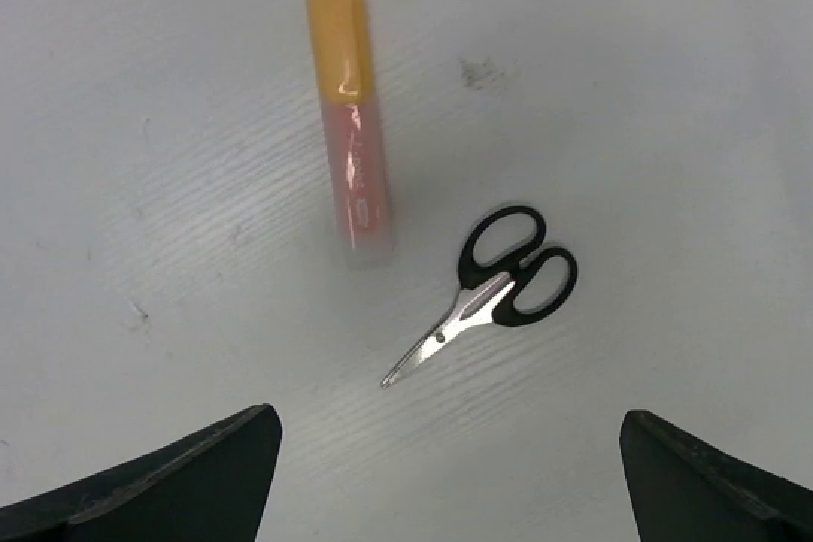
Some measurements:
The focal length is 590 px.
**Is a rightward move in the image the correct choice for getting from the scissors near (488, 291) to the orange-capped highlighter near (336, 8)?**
no

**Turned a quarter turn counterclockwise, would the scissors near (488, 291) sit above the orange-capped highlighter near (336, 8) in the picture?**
yes

